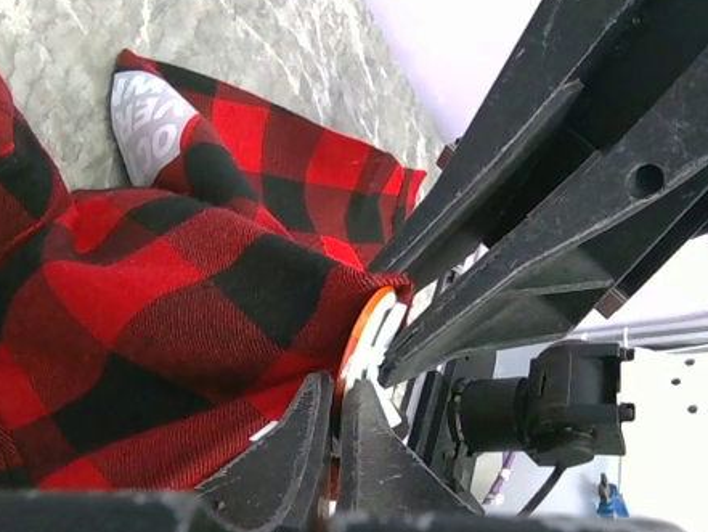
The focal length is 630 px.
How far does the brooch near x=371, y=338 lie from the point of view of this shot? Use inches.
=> 5.8 in
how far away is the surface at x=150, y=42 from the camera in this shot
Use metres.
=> 0.352 m
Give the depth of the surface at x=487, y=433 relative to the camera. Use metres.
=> 0.510 m
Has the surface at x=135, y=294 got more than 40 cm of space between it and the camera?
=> no
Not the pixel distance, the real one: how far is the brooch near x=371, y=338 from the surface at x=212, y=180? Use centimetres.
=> 16.7 cm
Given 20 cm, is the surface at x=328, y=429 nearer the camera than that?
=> yes
